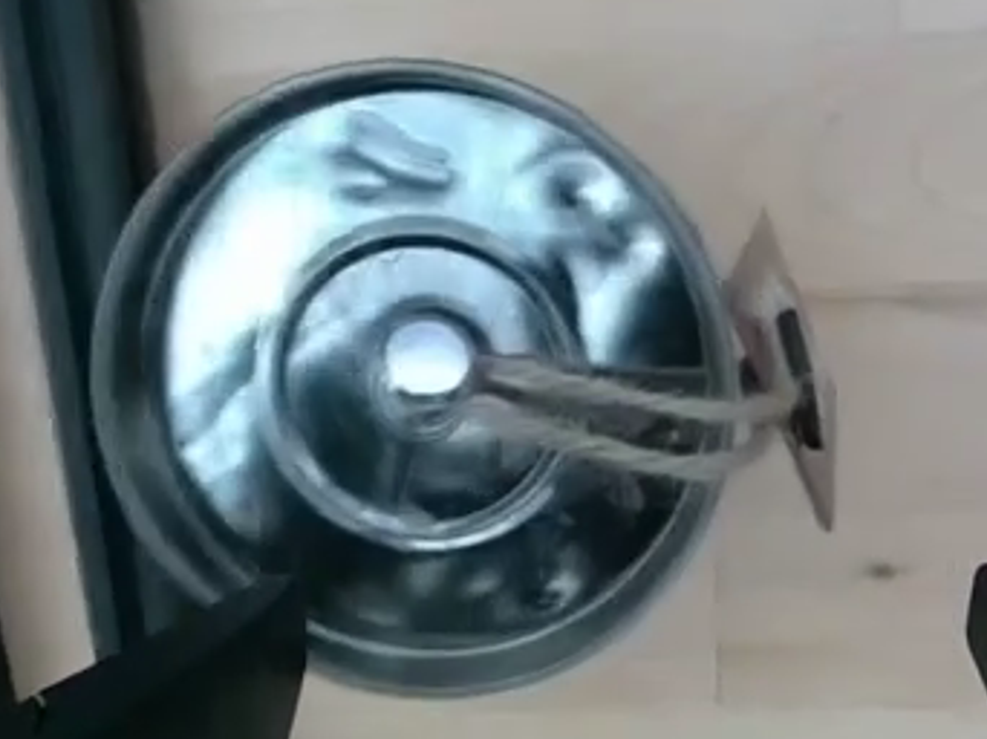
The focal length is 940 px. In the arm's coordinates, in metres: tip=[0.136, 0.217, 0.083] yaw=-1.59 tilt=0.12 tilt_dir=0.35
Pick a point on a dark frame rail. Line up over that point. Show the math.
Dark frame rail: at (47, 255)
Spot straight below the gripper: (612, 427)
Gap right in the image ~ -0.111 m
Gap up in the image ~ 0.037 m
Image right, in the arm's axes = (cos(yaw), sin(yaw)) = (cos(-1.59), sin(-1.59)) = (-0.019, -1.000)
Image up, in the arm's axes = (-sin(yaw), cos(yaw)) = (1.000, -0.019)
Move = gap right * image right + gap up * image up = -0.111 * (-0.019, -1.000) + 0.037 * (1.000, -0.019) = (0.039, 0.110) m
Goal = tip + move = (0.136, 0.217) + (0.039, 0.110) = (0.175, 0.327) m
Distance to move = sqrt(0.039**2 + 0.110**2) = 0.117 m
Lined up before the move (within 0.02 m)? 0.117 >= 0.02, so no
